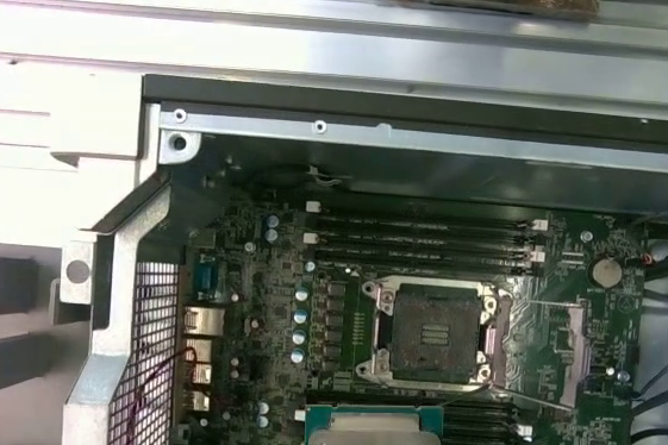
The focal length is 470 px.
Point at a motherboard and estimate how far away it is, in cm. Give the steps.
Position in the image: (493, 313)
Edge pixels: (185, 334), (633, 367)
Size in pixels = √((633 − 185)² + (367 − 334)²) = 449 px
Actual size ≈ 30.4 cm
Distance from the camera = focal length × actual size ÷ size in pixels = 470 × 30.4 ÷ 449 = 31.8 cm
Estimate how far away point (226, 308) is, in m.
0.30
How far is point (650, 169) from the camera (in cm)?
17.2
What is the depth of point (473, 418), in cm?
32.3
